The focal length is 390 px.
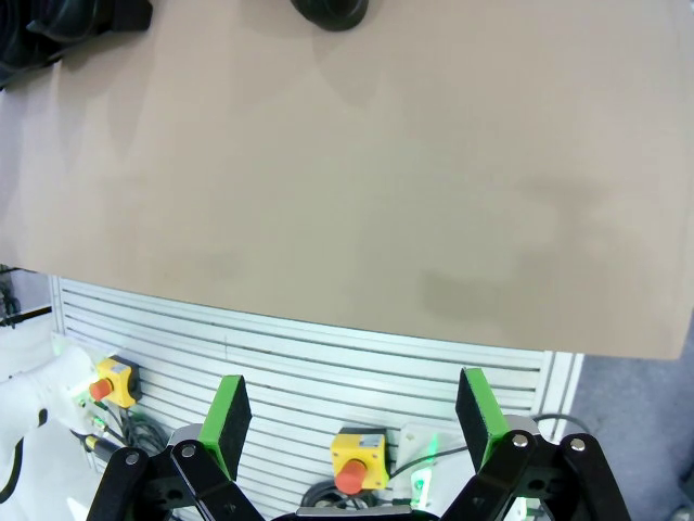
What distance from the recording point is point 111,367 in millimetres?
656

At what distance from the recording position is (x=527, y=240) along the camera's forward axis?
0.334m

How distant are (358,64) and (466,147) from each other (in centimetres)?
13.2

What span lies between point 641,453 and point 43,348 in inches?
83.28

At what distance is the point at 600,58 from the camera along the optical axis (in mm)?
281

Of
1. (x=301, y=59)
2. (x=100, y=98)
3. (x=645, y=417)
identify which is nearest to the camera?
(x=301, y=59)

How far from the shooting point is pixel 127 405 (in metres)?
0.655

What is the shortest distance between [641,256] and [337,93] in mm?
336

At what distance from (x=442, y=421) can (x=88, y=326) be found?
73.1cm

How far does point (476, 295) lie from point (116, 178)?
18.24 inches

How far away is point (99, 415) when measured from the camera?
681 millimetres

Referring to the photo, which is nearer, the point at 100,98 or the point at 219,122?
the point at 219,122

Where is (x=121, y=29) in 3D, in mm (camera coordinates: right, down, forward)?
(-276, -293, 365)

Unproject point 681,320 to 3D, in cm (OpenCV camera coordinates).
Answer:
(34.4, 5.4, 29.6)

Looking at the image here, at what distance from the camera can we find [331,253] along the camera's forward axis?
0.389 metres

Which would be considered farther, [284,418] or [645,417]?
[645,417]

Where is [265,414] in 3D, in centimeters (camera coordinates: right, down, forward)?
(-13.5, 24.2, 61.6)

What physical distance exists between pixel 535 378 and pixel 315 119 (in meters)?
0.429

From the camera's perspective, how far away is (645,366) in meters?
1.092

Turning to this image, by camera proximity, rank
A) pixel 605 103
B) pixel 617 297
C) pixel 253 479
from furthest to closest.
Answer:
1. pixel 253 479
2. pixel 617 297
3. pixel 605 103

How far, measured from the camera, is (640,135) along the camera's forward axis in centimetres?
28.3

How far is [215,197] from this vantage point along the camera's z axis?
415 mm

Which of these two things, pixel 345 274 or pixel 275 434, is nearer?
pixel 345 274
